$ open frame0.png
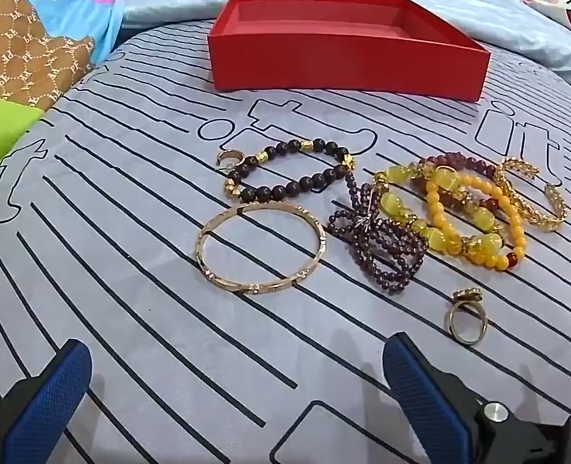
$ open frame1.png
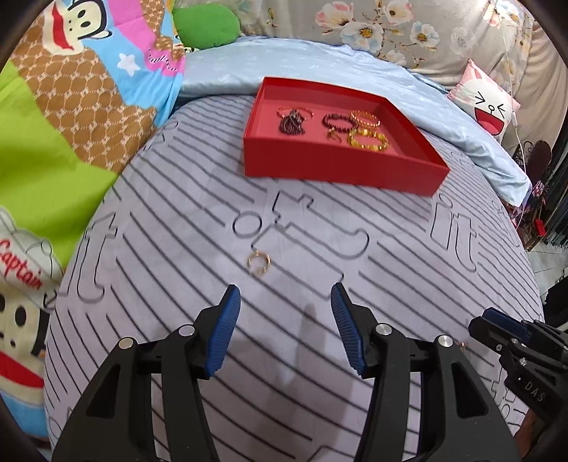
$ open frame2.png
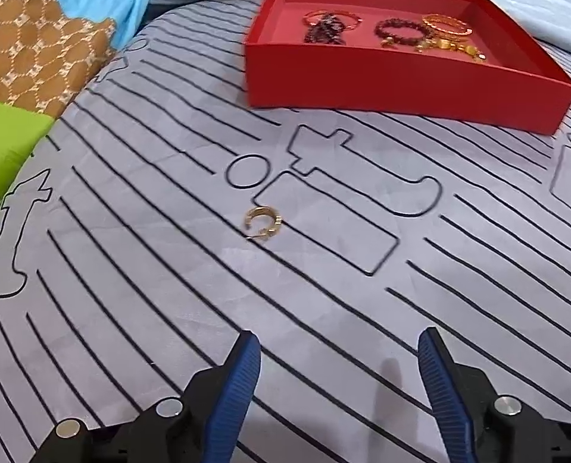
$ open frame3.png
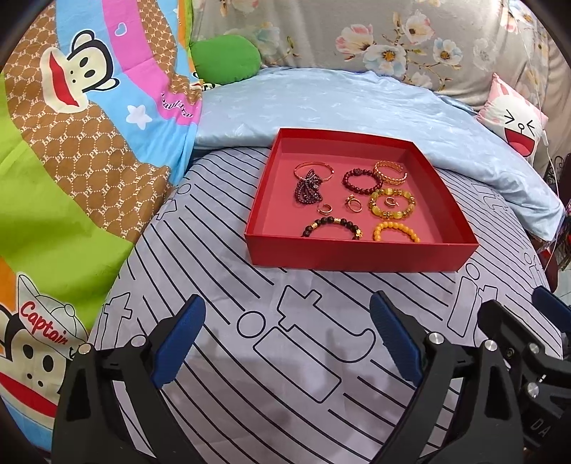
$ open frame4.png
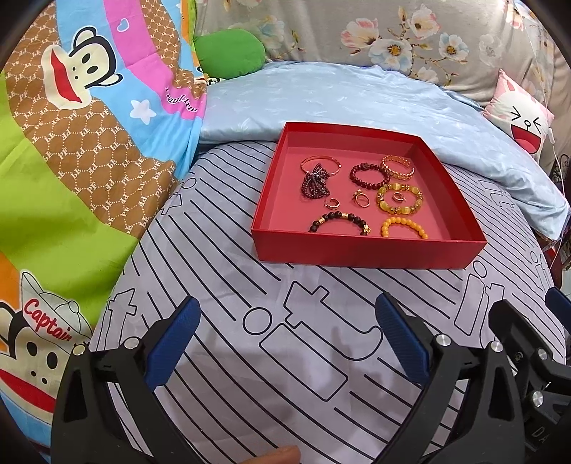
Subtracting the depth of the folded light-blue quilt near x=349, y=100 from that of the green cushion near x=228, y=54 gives twenty centimetres.
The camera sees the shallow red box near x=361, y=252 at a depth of eighteen centimetres.
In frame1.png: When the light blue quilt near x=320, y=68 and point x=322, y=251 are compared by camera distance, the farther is the light blue quilt near x=320, y=68.
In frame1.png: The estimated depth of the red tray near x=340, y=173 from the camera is twenty-two centimetres.
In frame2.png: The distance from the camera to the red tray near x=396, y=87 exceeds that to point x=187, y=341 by seven centimetres.
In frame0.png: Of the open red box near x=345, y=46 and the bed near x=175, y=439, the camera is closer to the bed.
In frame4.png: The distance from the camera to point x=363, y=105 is forty-three centimetres.
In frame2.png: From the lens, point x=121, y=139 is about twenty-three centimetres away.
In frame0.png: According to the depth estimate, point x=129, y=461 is ten centimetres from the camera.
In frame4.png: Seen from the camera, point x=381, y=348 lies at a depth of fifteen centimetres.
